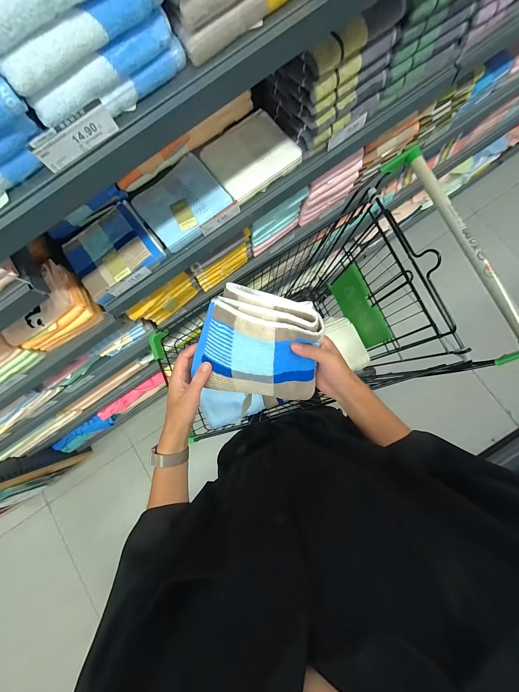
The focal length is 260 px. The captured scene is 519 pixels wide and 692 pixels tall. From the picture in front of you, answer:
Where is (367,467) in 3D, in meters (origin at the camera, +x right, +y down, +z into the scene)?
(0.131, 0.148, 0.313)

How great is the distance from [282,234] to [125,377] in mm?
909

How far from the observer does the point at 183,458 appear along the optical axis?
16.29 inches

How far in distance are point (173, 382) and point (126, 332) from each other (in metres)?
0.51

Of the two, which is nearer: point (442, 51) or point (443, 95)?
point (442, 51)

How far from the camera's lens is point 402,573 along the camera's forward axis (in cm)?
19.0

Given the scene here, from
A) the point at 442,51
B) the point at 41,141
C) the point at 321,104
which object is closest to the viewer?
the point at 41,141

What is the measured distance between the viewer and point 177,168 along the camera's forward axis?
618mm

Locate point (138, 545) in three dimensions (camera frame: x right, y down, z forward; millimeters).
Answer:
(-167, 277, 357)

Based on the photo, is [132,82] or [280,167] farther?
[280,167]

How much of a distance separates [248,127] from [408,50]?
0.34 m

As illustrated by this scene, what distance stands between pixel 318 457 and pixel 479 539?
0.566ft

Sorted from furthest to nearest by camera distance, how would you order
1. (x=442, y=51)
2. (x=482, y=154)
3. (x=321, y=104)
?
(x=482, y=154)
(x=442, y=51)
(x=321, y=104)

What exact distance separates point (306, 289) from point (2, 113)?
1025 mm

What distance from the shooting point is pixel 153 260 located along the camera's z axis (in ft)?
1.95

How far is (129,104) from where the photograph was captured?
0.32 metres

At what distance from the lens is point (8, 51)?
24.7 centimetres

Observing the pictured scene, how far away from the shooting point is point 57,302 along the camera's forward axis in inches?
22.33

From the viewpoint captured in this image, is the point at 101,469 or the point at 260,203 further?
the point at 101,469

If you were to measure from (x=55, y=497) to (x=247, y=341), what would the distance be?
2037 mm

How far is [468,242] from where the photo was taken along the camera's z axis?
567mm

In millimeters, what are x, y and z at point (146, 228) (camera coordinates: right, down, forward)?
(-263, -272, 599)

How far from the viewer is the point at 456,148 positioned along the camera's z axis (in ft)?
3.67
